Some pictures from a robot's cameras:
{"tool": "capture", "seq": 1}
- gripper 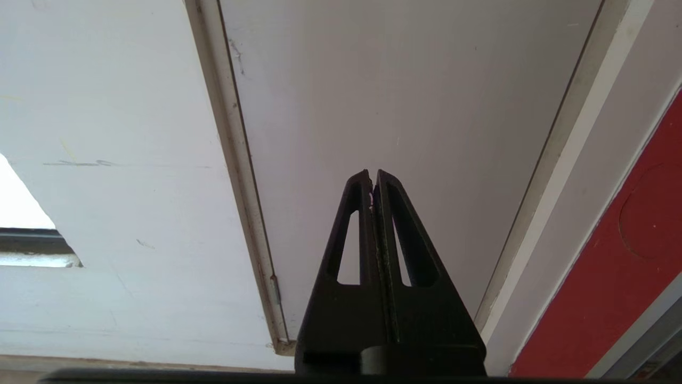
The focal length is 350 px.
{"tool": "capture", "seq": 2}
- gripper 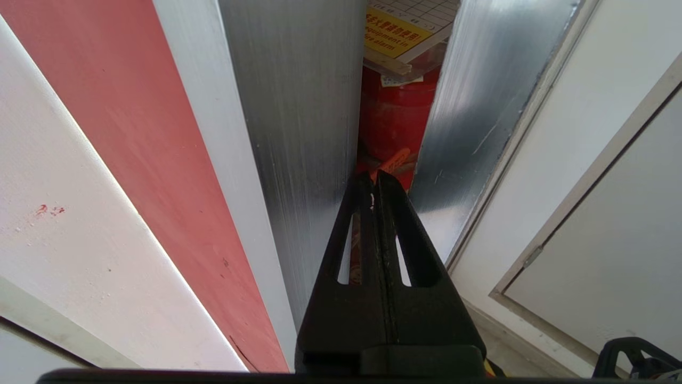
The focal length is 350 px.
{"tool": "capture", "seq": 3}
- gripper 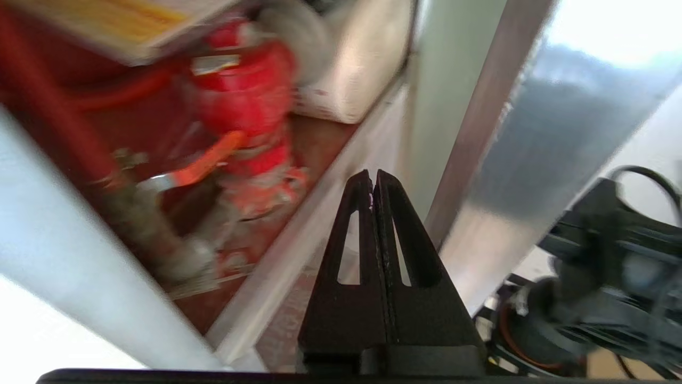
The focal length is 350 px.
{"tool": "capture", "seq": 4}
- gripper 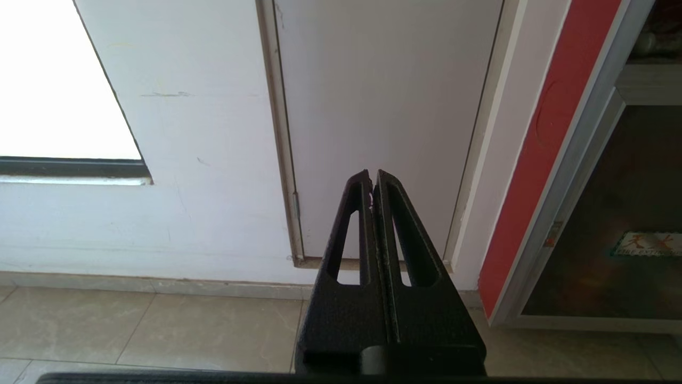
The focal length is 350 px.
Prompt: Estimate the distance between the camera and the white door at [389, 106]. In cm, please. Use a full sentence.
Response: The distance from the camera to the white door at [389, 106] is 90.5 cm.

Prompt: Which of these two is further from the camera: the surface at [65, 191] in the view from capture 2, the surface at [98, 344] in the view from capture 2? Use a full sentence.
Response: Given the surface at [65, 191] in the view from capture 2 and the surface at [98, 344] in the view from capture 2, the farther one from the lens is the surface at [98, 344] in the view from capture 2.

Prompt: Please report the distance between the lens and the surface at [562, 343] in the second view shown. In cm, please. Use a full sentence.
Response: From the lens, the surface at [562, 343] in the second view shown is about 116.8 cm away.

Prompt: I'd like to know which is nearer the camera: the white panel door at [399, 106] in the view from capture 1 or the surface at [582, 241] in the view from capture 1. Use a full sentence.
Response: Measured from the camera, the closer of the white panel door at [399, 106] in the view from capture 1 and the surface at [582, 241] in the view from capture 1 is the white panel door at [399, 106] in the view from capture 1.

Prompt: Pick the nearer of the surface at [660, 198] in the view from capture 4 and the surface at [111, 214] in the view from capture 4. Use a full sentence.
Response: When the surface at [660, 198] in the view from capture 4 and the surface at [111, 214] in the view from capture 4 are compared by distance to the camera, the closer is the surface at [660, 198] in the view from capture 4.

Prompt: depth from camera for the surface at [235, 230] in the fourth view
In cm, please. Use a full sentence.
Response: The surface at [235, 230] in the fourth view is at a depth of 120.1 cm.

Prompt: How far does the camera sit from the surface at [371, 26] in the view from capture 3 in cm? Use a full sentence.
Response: From the lens, the surface at [371, 26] in the view from capture 3 is about 52.5 cm away.

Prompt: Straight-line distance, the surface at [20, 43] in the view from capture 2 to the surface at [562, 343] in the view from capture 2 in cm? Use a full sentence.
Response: Measured point to point, the surface at [20, 43] in the view from capture 2 and the surface at [562, 343] in the view from capture 2 are 147.5 cm apart.

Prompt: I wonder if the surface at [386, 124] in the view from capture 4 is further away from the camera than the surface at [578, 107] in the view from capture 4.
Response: Yes.

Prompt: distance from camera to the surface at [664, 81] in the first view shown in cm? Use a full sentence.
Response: The surface at [664, 81] in the first view shown sits 46.1 cm from the camera.

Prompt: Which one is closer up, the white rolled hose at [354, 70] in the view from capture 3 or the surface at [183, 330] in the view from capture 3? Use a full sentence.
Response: Of the surface at [183, 330] in the view from capture 3 and the white rolled hose at [354, 70] in the view from capture 3, the one nearer the lens is the surface at [183, 330] in the view from capture 3.

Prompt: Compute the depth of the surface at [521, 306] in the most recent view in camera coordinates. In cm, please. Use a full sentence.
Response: The range from the camera to the surface at [521, 306] in the most recent view is 101.6 cm.

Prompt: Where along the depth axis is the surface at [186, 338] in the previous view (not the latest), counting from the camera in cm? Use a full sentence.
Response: Relative to the camera, the surface at [186, 338] in the previous view (not the latest) sits at a depth of 28.6 cm.

